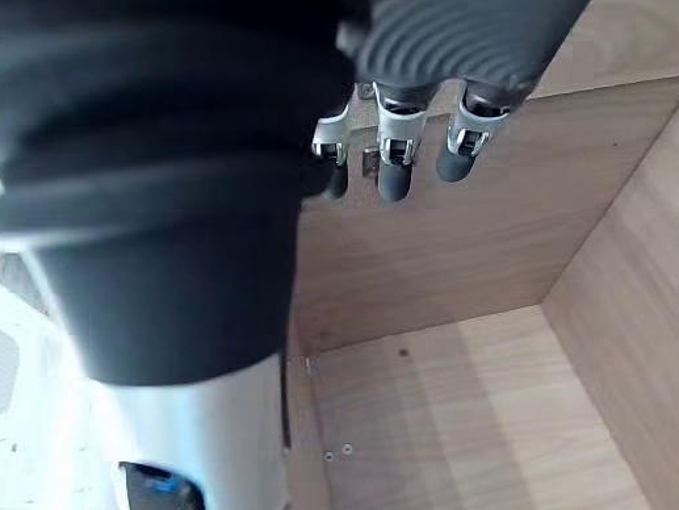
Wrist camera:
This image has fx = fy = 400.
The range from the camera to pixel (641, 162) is 0.382 m.
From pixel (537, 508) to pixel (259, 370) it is 0.478 m.
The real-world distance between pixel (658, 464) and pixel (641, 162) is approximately 0.301 m.
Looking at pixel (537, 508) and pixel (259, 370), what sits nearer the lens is pixel (259, 370).
